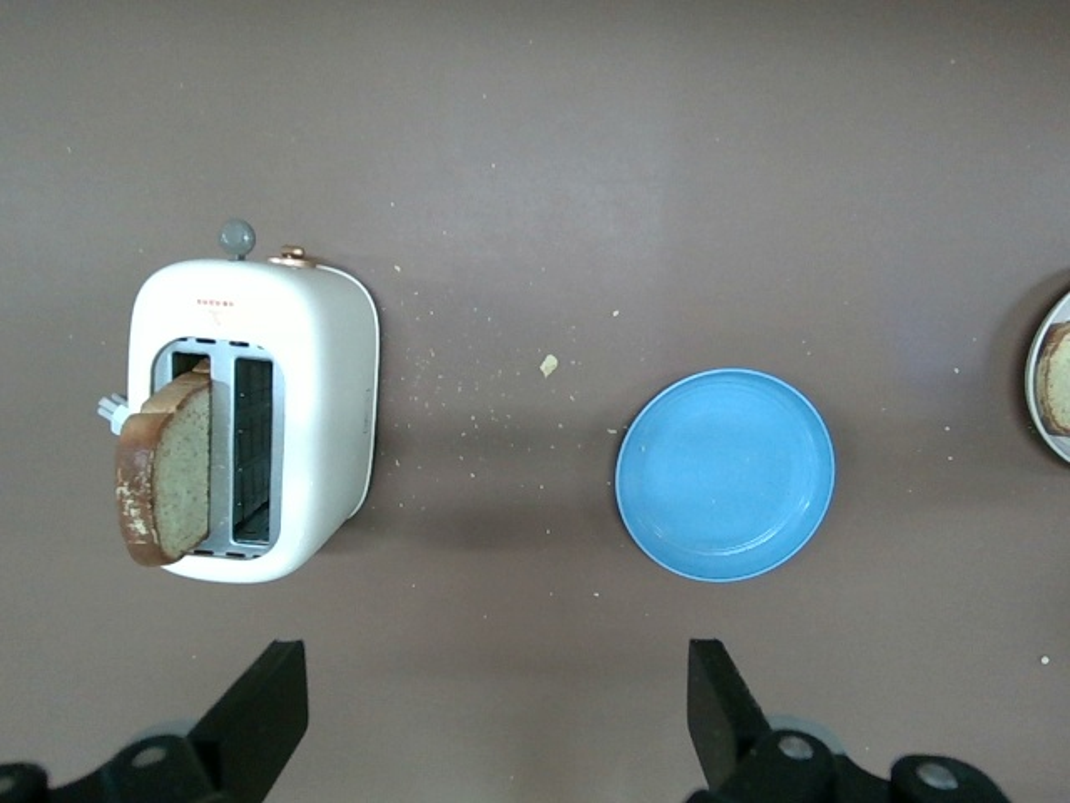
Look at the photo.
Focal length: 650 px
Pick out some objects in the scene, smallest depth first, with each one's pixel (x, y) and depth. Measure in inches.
- bread slice: [164, 449], 14.7 in
- white toaster: [290, 342], 16.5 in
- blue plate: [724, 475], 23.6 in

